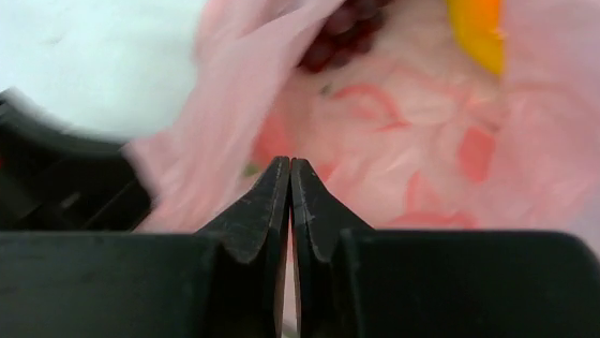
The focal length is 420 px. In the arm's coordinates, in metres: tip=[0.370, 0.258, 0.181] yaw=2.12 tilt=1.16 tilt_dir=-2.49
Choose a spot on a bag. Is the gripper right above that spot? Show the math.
Bag: pixel (410, 119)
Going straight down, the gripper lands at: (346, 200)
Gap right in the image ≈ 0.049 m
Gap up in the image ≈ 0.057 m
Image right, in the arm's axes = (cos(yaw), sin(yaw)) = (cos(2.12), sin(2.12)) = (-0.522, 0.853)
Image up, in the arm's axes = (-sin(yaw), cos(yaw)) = (-0.853, -0.522)
Move = gap right × image right + gap up × image up = 0.049 × (-0.522, 0.853) + 0.057 × (-0.853, -0.522) = (-0.074, 0.012) m
New position = tip + move = (0.370, 0.258) + (-0.074, 0.012) = (0.296, 0.270) m
Distance to move = √((-0.074)² + 0.012²) = 0.075 m
Lined up (within 0.02 m)? 0.075 ≥ 0.02, so no
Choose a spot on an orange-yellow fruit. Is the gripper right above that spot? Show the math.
Orange-yellow fruit: pixel (473, 1)
Going straight down, the gripper lands at: (346, 200)
Gap right in the image ≈ 0.100 m
Gap up in the image ≈ 0.140 m
Image right, in the arm's axes = (cos(yaw), sin(yaw)) = (cos(2.12), sin(2.12)) = (-0.522, 0.853)
Image up, in the arm's axes = (-sin(yaw), cos(yaw)) = (-0.853, -0.522)
Move = gap right × image right + gap up × image up = 0.100 × (-0.522, 0.853) + 0.140 × (-0.853, -0.522) = (-0.172, 0.012) m
New position = tip + move = (0.370, 0.258) + (-0.172, 0.012) = (0.198, 0.270) m
Distance to move = √((-0.172)² + 0.012²) = 0.172 m
Lined up (within 0.02 m)? 0.172 ≥ 0.02, so no
